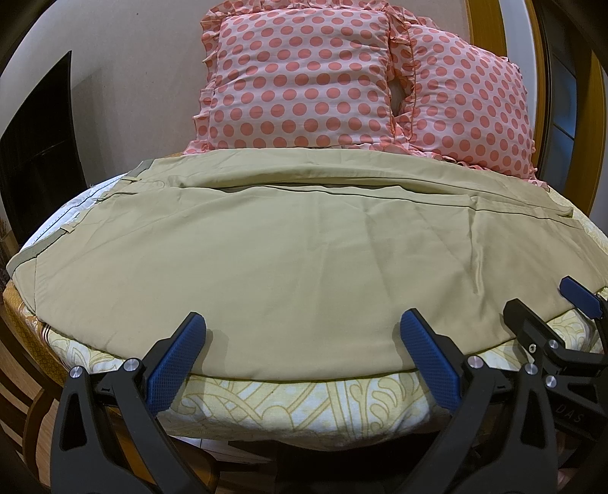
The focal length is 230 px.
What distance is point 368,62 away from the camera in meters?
0.378

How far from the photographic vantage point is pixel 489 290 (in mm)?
121

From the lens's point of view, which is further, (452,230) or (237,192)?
(237,192)

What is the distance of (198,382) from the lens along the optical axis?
8.9 cm

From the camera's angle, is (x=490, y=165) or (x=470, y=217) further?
(x=490, y=165)

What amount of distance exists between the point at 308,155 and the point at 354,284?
24.3cm

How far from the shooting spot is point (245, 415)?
79 millimetres

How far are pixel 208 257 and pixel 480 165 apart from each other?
22.89 inches

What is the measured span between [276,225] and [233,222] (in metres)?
0.038

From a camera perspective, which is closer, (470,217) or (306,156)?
(470,217)

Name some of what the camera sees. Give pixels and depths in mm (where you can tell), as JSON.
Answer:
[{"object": "yellow patterned sheet", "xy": [304, 402], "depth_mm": 85}, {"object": "dark cabinet", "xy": [34, 151]}]

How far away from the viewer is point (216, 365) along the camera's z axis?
0.096 meters

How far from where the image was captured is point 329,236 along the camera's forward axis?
17.4cm

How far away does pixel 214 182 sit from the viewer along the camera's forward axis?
256 millimetres

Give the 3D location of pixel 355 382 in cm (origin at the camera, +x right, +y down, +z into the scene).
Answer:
(2.4, 6.1, 9.1)

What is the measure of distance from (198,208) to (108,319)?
134mm

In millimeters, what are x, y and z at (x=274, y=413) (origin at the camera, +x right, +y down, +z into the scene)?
(-12, 70, 81)

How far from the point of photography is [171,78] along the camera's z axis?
1.537 ft
